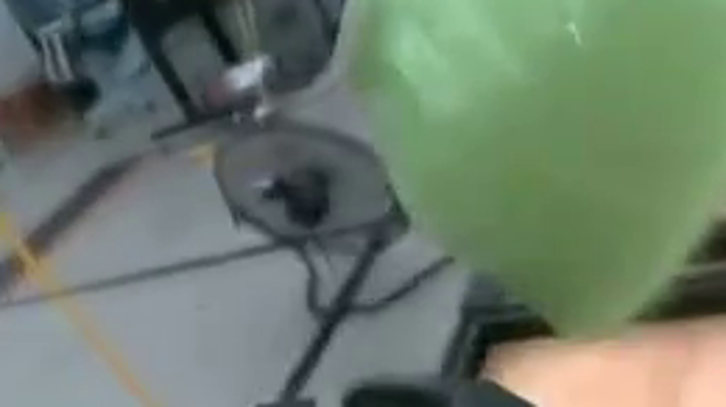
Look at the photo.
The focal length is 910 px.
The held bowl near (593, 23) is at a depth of 0.135 m.
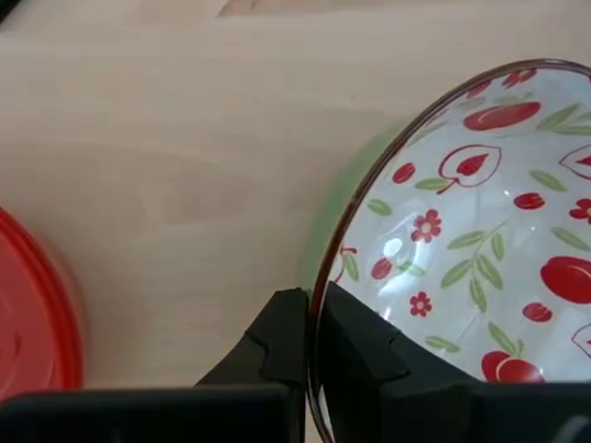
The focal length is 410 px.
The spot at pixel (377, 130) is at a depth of 0.179 m.
